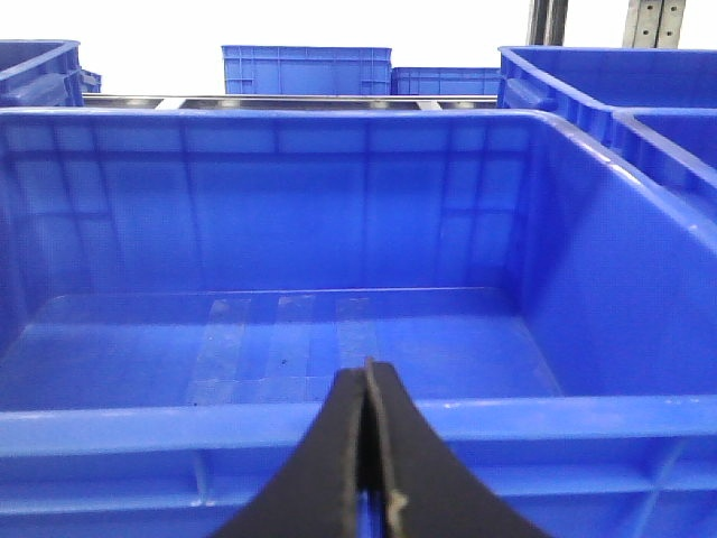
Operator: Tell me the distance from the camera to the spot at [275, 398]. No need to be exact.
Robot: Around 15 inches.
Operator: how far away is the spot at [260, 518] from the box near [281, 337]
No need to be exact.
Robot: Around 15 inches.
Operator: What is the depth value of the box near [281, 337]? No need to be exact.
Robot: Around 17 inches.
